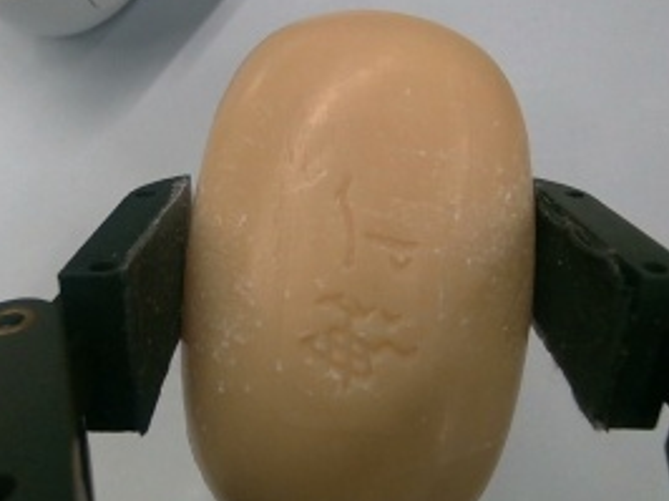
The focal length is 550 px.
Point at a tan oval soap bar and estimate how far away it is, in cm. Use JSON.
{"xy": [360, 263], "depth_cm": 7.7}
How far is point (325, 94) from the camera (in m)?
0.082
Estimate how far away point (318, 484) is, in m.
0.077
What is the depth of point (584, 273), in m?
0.081
